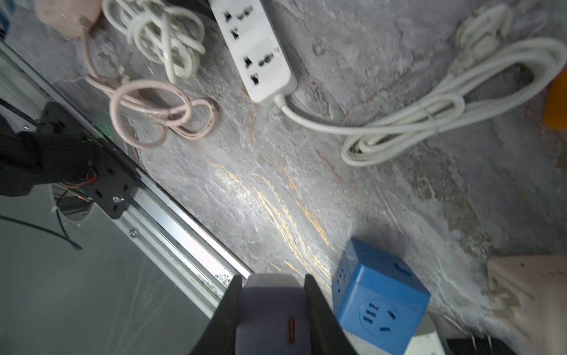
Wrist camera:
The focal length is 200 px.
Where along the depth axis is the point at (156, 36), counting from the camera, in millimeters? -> 208mm
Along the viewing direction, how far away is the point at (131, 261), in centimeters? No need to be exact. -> 29cm
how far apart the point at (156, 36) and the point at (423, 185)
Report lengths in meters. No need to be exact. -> 0.32m
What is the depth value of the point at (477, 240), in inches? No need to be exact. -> 8in
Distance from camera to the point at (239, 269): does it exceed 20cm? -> yes
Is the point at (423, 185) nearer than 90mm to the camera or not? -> no
